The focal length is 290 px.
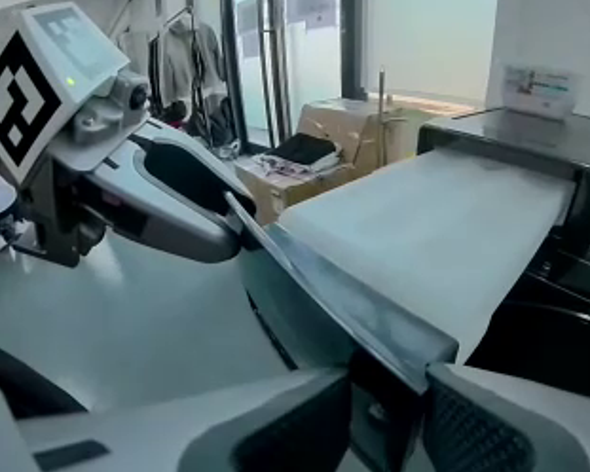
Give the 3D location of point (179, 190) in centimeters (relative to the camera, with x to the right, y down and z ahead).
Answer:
(-9.8, -3.7, 24.5)

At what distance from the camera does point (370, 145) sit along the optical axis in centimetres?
119.3

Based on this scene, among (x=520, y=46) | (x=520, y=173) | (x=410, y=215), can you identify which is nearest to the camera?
(x=410, y=215)

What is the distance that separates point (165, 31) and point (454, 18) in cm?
260.6

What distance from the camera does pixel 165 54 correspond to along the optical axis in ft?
8.114

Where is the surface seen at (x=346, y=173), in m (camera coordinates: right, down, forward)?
(0.216, -0.276, 1.227)

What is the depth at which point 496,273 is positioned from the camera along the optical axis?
0.124 m

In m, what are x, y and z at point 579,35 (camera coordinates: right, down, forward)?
(0.822, -0.654, 0.472)

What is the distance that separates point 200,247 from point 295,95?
2.316 metres

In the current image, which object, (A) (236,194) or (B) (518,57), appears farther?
(B) (518,57)

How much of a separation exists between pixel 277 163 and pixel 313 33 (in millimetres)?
1161

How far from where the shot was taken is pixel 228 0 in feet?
7.735

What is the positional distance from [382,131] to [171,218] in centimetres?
117.3

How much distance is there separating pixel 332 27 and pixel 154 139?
1.891 meters

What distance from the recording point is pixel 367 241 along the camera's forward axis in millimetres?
161

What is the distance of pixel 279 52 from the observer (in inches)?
81.05

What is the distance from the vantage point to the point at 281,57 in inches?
81.83

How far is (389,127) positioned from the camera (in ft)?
3.775

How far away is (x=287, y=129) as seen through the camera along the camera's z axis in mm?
2417

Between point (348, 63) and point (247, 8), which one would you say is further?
point (247, 8)

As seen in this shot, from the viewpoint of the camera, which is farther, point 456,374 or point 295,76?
point 295,76

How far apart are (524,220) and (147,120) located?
0.950 ft

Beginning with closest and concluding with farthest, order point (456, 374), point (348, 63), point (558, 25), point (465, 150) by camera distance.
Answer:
1. point (456, 374)
2. point (465, 150)
3. point (558, 25)
4. point (348, 63)
